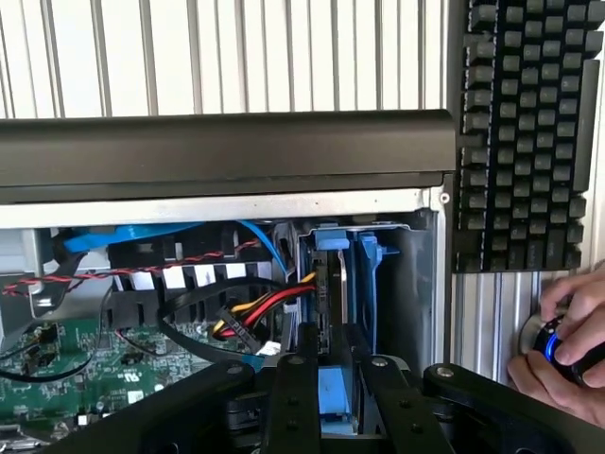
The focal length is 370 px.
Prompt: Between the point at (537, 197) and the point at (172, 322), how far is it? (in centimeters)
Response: 32.5 centimeters

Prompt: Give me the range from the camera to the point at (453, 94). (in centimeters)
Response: 33.7 centimeters

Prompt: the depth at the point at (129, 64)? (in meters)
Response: 0.320 meters

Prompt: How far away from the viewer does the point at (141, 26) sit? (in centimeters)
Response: 31.7 centimeters

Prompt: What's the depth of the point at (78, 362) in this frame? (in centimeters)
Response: 32.9 centimeters

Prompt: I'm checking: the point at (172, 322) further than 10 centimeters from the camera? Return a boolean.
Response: true

